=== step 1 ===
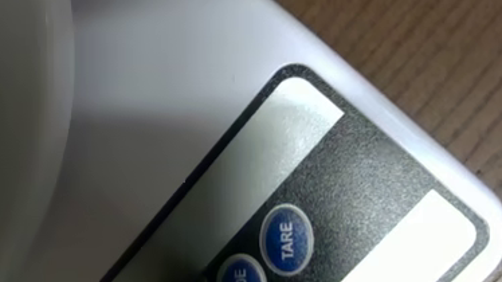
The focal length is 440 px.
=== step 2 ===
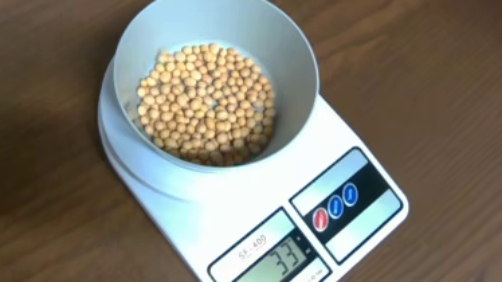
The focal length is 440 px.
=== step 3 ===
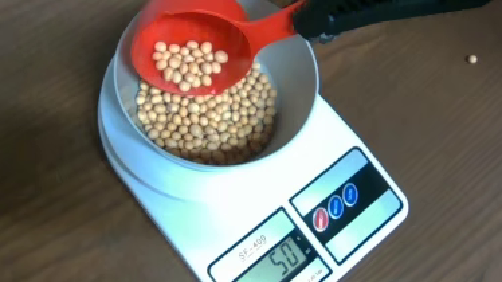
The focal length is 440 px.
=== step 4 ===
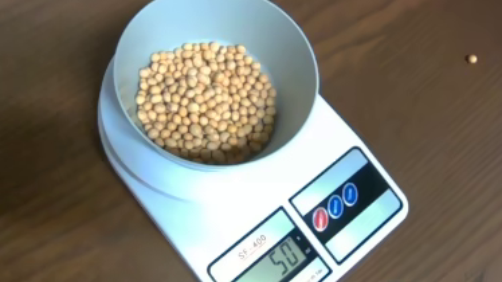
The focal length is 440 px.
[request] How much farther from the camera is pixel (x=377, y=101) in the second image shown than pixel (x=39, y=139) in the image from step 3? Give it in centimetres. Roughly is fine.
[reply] 7 cm
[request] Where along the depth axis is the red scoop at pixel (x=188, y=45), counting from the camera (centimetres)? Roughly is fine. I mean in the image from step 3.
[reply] 23 cm
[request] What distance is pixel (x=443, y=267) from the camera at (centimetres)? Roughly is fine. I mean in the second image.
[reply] 33 cm
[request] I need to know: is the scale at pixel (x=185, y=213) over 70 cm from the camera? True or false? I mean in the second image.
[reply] false
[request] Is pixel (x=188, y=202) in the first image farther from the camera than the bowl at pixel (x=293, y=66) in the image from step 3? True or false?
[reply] false
